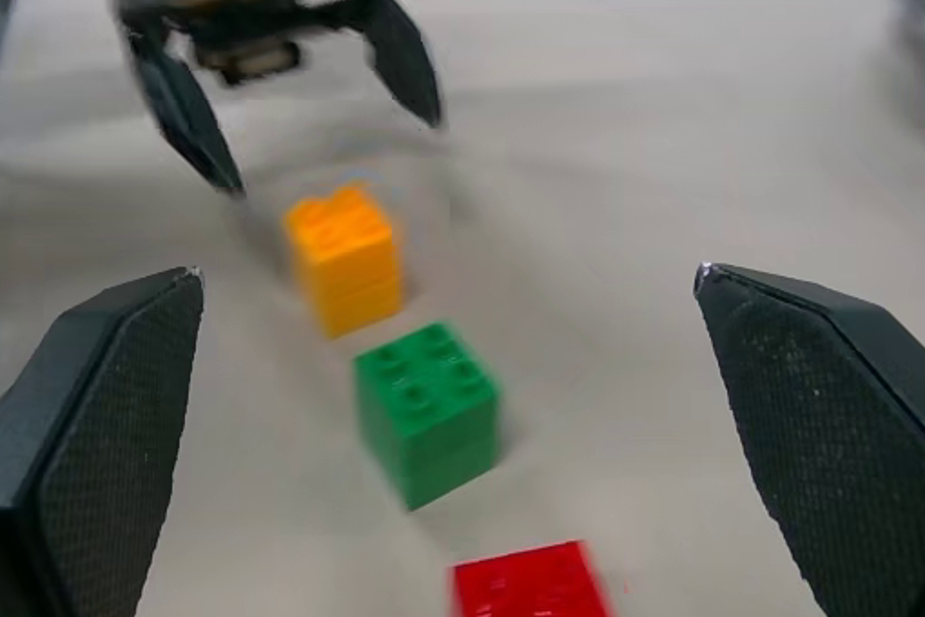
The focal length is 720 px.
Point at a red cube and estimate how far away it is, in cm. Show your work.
Position in the image: (535, 601)
Edges: (454, 595), (604, 595)
Apparent size = 604 − 454 = 150 px
Real size ≈ 3.1 cm
Distance from the camera = focal length × real size ÷ apparent size = 720 × 3.1 ÷ 150 = 14.9 cm
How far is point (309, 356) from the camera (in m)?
0.251
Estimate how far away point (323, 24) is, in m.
0.300
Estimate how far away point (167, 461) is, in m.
0.083
